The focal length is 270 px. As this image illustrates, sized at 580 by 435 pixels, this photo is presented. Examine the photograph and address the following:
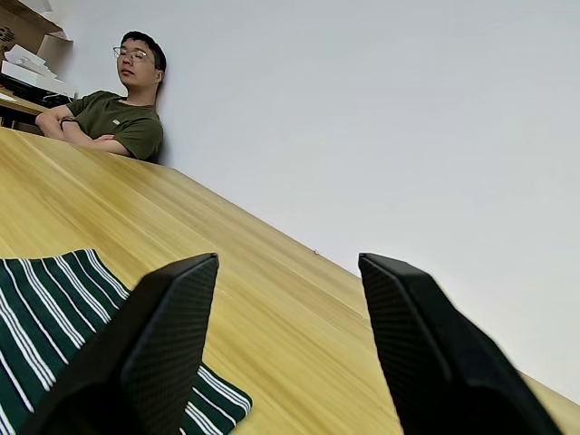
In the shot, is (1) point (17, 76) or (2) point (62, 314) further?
(1) point (17, 76)

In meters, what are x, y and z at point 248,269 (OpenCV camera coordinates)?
(-0.078, 0.064, 0.522)

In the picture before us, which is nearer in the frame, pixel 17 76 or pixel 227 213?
pixel 227 213

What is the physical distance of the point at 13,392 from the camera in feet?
0.597

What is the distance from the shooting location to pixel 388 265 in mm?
82

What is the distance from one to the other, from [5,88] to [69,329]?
1.387m

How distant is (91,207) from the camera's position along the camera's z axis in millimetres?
493

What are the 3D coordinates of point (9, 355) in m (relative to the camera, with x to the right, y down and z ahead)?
(-0.210, 0.090, 0.201)

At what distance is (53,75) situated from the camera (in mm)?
1186

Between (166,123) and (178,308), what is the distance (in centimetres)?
119.8

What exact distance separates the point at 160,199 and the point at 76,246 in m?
0.328

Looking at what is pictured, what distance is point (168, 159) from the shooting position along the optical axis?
42.65 inches

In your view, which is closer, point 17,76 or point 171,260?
point 171,260

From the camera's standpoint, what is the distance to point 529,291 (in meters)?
0.584

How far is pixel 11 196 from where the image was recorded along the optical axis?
0.415 meters

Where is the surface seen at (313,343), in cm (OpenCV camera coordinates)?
(3.3, 15.2, 39.0)

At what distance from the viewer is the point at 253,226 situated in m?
0.798

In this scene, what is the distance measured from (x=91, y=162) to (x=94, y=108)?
1.484 feet

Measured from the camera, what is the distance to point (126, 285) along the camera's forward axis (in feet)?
1.125

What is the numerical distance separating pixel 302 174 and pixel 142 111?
694 millimetres

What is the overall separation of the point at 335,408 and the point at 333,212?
0.546 m

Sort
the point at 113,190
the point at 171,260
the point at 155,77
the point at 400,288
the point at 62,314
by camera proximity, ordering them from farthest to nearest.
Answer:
the point at 155,77 → the point at 113,190 → the point at 171,260 → the point at 62,314 → the point at 400,288

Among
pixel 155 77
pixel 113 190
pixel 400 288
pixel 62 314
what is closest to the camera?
pixel 400 288
